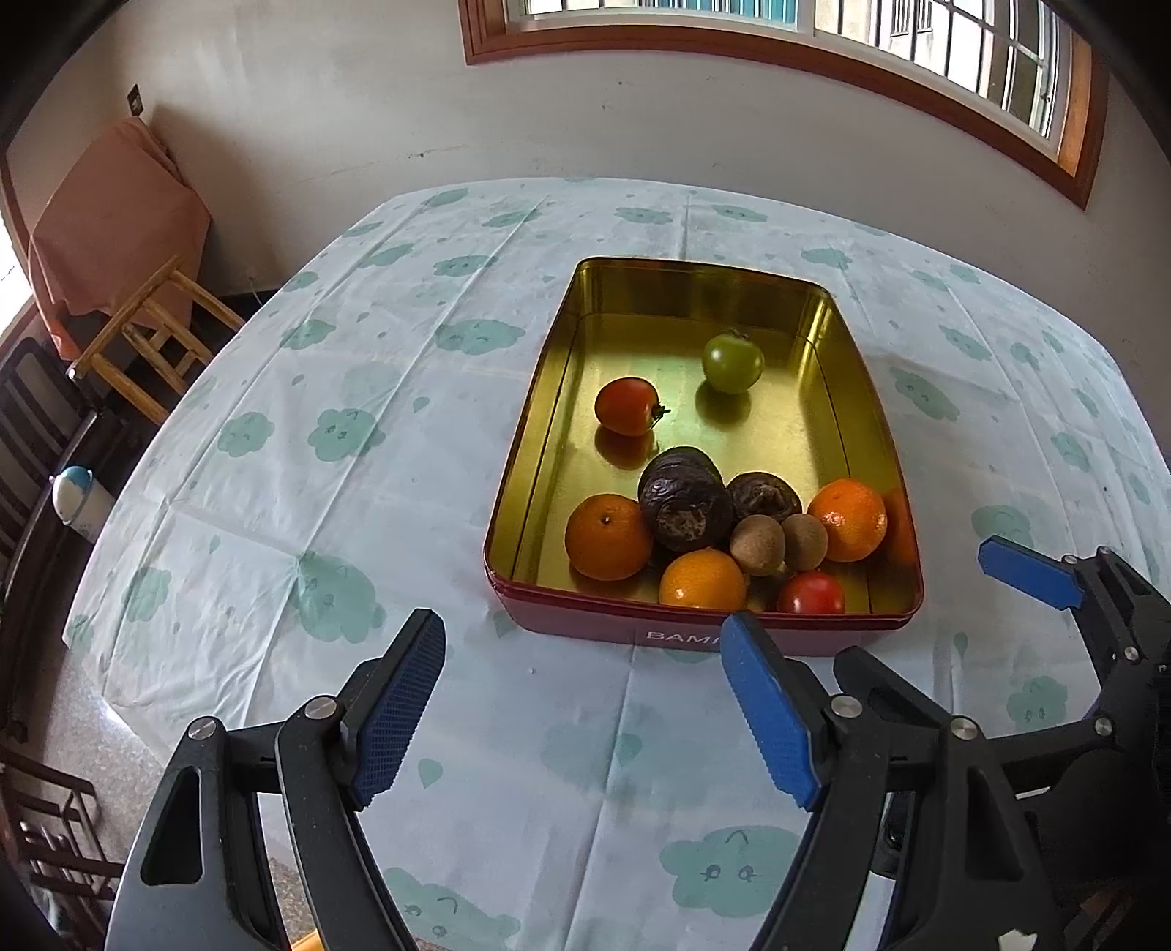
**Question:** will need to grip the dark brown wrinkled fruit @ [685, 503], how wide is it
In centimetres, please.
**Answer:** 3.4 cm

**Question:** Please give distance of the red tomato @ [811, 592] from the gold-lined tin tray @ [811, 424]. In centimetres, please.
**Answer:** 12.4 cm

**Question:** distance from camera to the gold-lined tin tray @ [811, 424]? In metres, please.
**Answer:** 0.243 m

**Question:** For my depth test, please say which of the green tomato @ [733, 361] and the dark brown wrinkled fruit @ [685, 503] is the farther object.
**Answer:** The green tomato

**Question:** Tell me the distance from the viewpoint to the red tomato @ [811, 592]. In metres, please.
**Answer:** 0.161 m

